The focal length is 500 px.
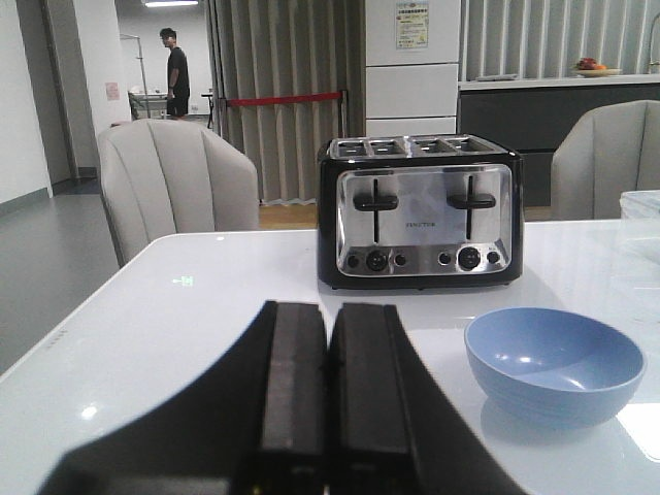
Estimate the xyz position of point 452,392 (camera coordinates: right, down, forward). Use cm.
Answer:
(10.8, 14.9, 45.0)

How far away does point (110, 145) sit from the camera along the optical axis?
56.44 inches

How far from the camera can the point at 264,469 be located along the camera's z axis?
0.070m

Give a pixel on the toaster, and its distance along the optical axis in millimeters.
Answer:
(422,211), 625 millimeters

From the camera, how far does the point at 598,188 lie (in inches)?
67.20

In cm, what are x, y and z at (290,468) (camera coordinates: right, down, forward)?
(-0.6, 3.4, 7.1)

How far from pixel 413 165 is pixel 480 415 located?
0.978 ft

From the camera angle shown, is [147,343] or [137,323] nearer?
[147,343]

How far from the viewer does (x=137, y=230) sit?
4.792ft

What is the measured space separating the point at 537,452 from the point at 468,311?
0.758ft

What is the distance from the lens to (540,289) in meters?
0.655

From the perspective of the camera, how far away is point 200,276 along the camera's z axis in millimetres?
737

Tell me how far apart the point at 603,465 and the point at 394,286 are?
31.9 centimetres

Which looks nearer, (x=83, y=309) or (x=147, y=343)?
(x=147, y=343)

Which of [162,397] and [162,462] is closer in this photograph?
[162,462]

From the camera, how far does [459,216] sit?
0.626 meters

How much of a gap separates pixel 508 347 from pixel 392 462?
1.427 ft

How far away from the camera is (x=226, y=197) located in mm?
1655

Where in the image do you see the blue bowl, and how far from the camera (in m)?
(554, 363), 0.459 m
